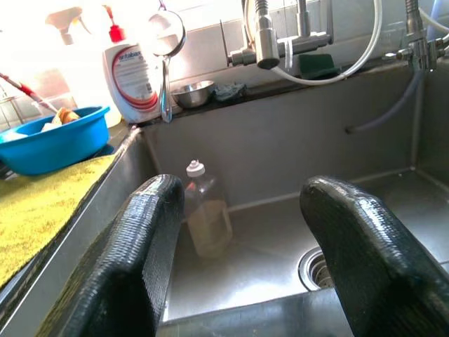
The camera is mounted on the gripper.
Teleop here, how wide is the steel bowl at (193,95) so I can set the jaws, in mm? about 70 mm
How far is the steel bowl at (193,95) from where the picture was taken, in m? about 0.501 m
